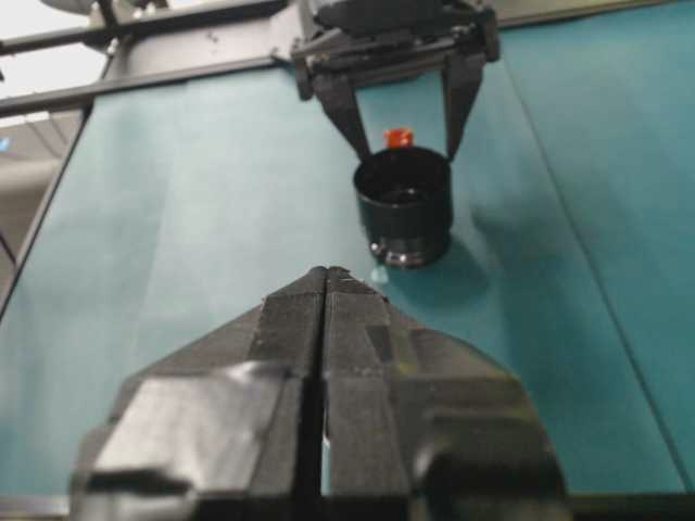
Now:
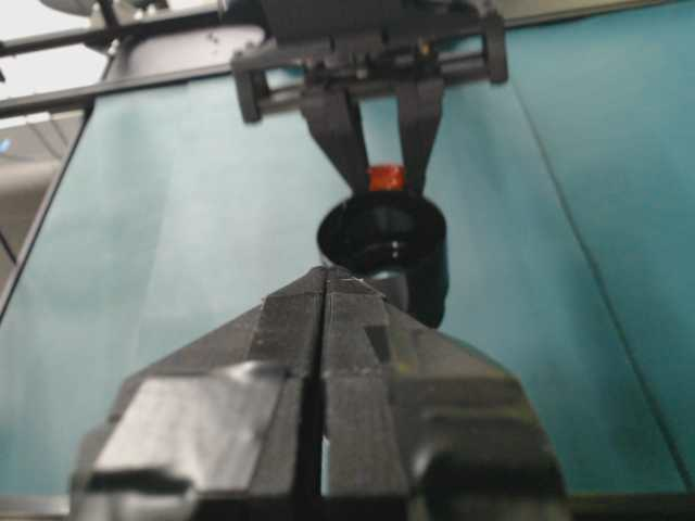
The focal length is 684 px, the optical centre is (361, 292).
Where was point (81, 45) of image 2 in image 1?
[80, 44]
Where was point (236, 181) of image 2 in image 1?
[235, 181]
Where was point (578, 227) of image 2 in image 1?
[577, 227]
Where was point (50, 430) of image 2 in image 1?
[50, 430]
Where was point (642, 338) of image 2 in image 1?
[641, 338]
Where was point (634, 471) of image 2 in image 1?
[634, 471]
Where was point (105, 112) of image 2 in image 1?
[105, 111]
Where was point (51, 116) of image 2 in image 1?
[50, 116]
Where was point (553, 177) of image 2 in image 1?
[552, 177]
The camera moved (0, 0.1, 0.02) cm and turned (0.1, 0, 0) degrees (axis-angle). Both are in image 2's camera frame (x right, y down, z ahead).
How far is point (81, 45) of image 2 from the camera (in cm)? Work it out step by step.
Match in image 1: (80, 44)
Lens distortion: small
Corrected for the turn = (80, 44) rotated by (-0.1, 0, 0) degrees = (80, 45)
Disparity in x = 80 − 81 = -1 px, too small to triangulate
Estimated depth ≈ 90.6 cm
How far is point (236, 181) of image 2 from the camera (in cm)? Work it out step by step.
Match in image 1: (235, 181)
Lens distortion: small
Corrected for the turn = (235, 181) rotated by (-0.1, 0, 0) degrees = (235, 182)
Disparity in x = 235 − 236 = -1 px, too small to triangulate
Estimated depth ≈ 61.6 cm
